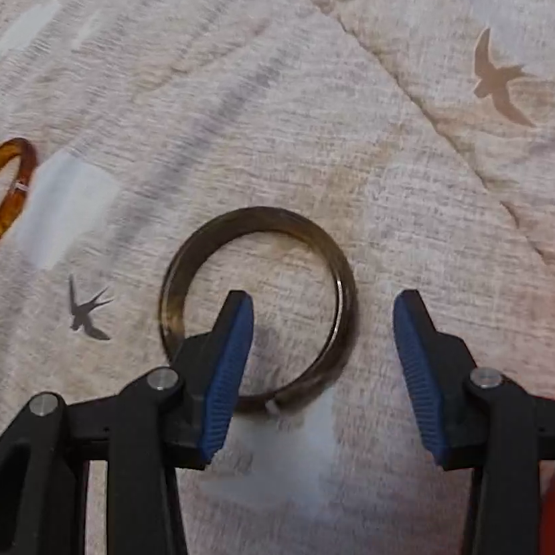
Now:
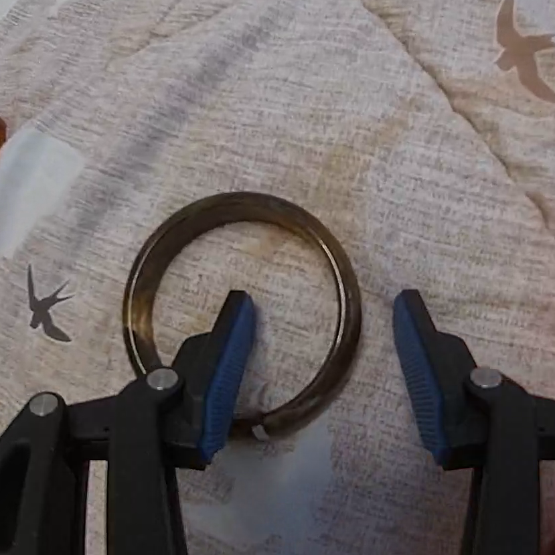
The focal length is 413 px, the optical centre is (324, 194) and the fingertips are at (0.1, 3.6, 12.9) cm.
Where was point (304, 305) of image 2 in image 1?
[309, 298]
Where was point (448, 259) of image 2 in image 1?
[437, 252]
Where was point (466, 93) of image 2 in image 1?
[448, 119]
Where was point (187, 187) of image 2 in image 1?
[211, 204]
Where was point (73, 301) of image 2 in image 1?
[112, 305]
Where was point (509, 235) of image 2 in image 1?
[488, 234]
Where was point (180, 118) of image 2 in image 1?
[204, 147]
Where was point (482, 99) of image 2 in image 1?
[461, 124]
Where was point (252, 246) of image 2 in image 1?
[266, 251]
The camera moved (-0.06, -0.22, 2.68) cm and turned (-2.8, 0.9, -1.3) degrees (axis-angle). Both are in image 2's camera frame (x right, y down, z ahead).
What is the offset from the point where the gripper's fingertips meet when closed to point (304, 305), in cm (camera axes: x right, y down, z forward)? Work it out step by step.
In image 1: (309, 298)
Lens distortion: small
Without the rotation = (309, 298) rotated by (2.8, -0.9, 1.3) degrees = (301, 276)
Disparity in y = 276 − 305 = -29 px
Pixels from centre = 276 − 194 = 82 px
Depth = (focal length × move down − pixels from centre × move ahead) / disparity = (413 × (-0.22) − 82 × 2.68) / (-29) = (-90.86 − 219.76) / (-29) = -310.62 / (-29) = 10.7 cm
Right of the camera = (x − centre x) × depth / focal length = (304 − 324) × 10.7 / 413 = -0.5 cm
Down from the camera = (y − centre y) × depth / focal length = (305 − 194) × 10.7 / 413 = 2.9 cm
From the fingertips = (right, down, depth) − fingertips = (-0.5, 2.9, 10.7) − (0.1, 3.6, 12.9) = (-0.6, -0.7, -2.2) cm
Between the fingers? maybe
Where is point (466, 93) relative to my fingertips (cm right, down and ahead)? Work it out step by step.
In image 1: (448, 119)
Lens distortion: too large to triangulate
Estimated depth ≈ 13.6 cm
Right of the camera ≈ 5.0 cm
Down from the camera ≈ -3.5 cm
From the fingertips = (right, down, depth) − fingertips = (5.0, -3.5, 13.6) − (0.1, 3.6, 12.9) = (4.9, -7.1, 0.7) cm
Between the fingers? no
